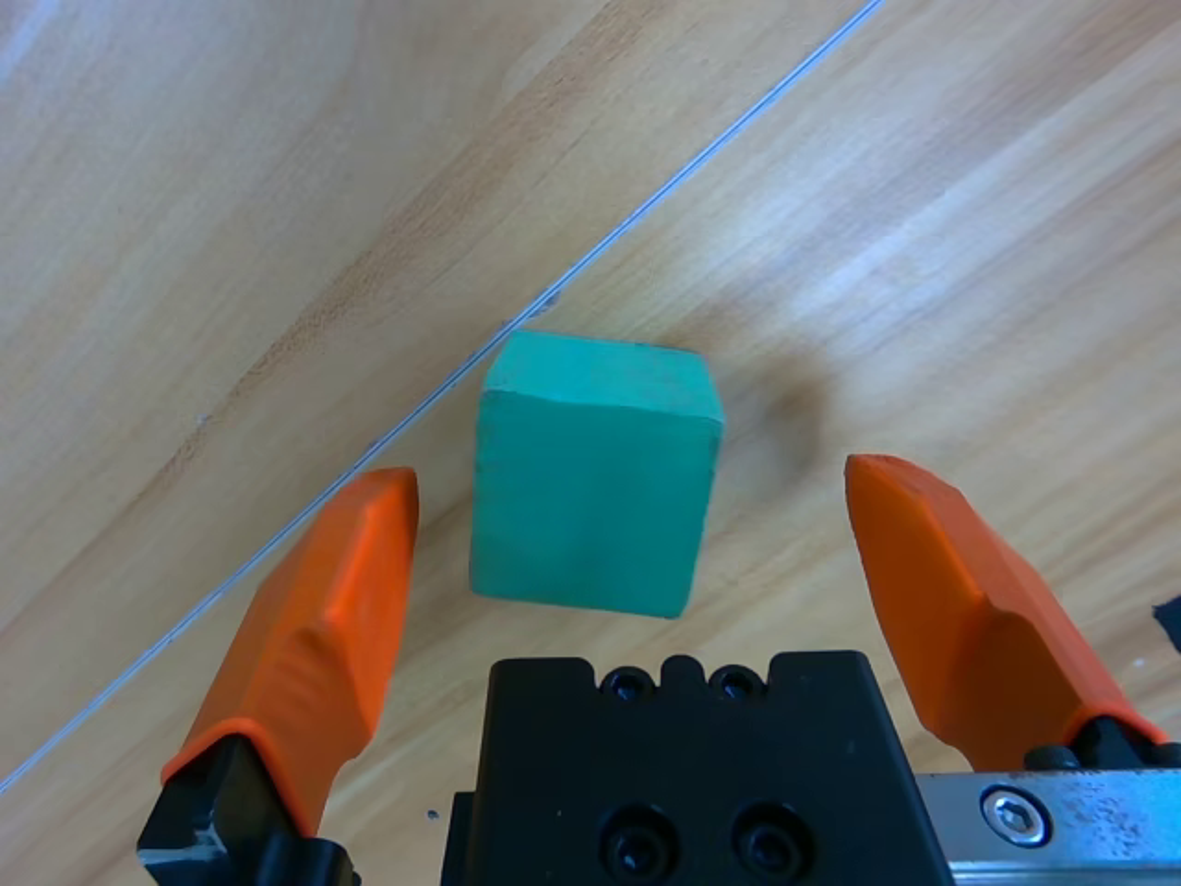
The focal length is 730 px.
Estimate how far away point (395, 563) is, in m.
0.124
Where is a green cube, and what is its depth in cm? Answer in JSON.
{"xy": [600, 432], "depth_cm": 12.0}
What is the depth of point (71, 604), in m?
0.188
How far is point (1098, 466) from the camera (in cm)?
16.3
